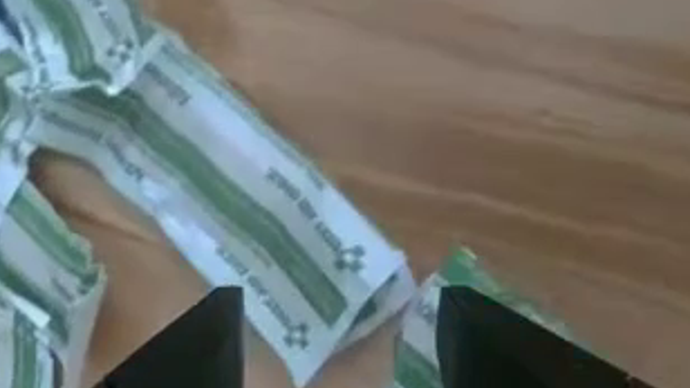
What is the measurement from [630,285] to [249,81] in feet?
0.251

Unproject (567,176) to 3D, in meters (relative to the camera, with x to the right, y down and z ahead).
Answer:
(0.036, -0.003, 0.120)

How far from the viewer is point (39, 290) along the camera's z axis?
17.0 cm

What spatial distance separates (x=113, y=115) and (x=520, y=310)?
9.0 cm

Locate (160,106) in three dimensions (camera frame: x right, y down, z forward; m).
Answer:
(-0.038, -0.018, 0.143)

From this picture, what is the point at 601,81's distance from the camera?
4.55 inches

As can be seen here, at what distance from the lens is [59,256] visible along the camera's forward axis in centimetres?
16.6

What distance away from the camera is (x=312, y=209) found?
0.134 meters

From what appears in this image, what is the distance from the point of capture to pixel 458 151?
126 millimetres

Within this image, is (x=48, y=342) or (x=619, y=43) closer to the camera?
(x=619, y=43)

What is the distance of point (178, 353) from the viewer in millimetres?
79

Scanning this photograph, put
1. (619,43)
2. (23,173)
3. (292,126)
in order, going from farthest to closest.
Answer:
(23,173) → (292,126) → (619,43)

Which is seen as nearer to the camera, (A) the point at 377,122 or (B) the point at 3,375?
(A) the point at 377,122

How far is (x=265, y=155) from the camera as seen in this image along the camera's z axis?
0.137 metres

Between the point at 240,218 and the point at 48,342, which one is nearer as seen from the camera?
the point at 240,218

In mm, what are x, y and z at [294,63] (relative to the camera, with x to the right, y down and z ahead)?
(-10, -24, 136)

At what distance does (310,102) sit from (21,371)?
0.107 m

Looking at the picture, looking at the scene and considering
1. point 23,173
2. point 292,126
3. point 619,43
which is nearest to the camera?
point 619,43

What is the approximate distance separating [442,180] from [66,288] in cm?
9.5

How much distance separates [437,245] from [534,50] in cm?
3.7

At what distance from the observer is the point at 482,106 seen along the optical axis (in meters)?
0.123

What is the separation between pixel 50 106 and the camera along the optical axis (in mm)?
157

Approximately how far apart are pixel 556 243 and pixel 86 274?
104 mm
